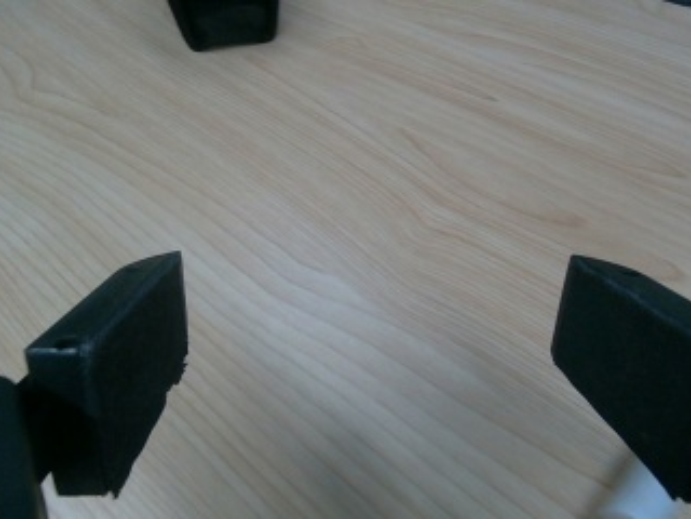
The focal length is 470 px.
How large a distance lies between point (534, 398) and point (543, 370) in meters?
0.012

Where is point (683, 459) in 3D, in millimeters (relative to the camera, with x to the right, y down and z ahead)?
(48, 29, 69)

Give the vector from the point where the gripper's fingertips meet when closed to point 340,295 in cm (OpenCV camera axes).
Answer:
(-0.6, 0.7, 7.0)

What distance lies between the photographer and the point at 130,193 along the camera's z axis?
21.4 centimetres

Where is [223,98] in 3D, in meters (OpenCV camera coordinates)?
(-0.069, -0.091, 0.263)

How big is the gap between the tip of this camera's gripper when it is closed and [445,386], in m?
0.068

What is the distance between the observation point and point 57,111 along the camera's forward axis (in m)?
0.253

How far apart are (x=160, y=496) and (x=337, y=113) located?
19.9 cm

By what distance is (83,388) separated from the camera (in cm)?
6.2

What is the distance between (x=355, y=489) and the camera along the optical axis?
0.140 meters

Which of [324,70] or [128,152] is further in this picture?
[324,70]

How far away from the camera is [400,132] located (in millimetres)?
247

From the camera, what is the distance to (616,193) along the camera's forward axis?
0.728 feet

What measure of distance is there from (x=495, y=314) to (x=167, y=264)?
0.427 feet

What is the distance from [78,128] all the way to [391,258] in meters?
0.183

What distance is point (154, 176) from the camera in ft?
0.729

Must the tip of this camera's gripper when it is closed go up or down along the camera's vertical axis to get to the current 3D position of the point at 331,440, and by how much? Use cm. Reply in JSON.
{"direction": "down", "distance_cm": 5.1}

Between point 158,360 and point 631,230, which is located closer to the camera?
point 158,360

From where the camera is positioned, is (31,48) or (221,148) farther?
(31,48)

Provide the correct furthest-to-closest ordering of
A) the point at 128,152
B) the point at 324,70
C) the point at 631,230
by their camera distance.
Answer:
the point at 324,70, the point at 128,152, the point at 631,230

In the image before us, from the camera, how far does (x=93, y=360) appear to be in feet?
0.202

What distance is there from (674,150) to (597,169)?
0.154 ft

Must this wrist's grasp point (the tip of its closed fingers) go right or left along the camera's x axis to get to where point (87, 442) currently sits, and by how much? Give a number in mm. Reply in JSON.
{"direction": "left", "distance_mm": 40}

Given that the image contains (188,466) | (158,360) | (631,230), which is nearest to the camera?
(158,360)

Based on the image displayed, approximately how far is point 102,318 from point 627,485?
15.3 centimetres

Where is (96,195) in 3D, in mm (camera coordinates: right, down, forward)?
(-116, -30, 213)

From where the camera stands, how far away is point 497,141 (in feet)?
0.801
